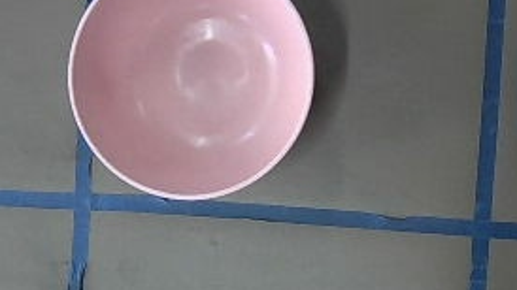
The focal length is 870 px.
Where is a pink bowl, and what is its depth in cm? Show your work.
Location: (191, 64)
Edges: (68, 75), (312, 75)
Span in the image = 312 − 68 = 244 px
Real span ≈ 13.3 cm
Depth = focal length × real span / span in the image = 870 × 13.3 / 244 = 47.4 cm
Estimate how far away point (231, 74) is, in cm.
51.9
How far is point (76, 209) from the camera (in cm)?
53.4
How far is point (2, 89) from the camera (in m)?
0.539
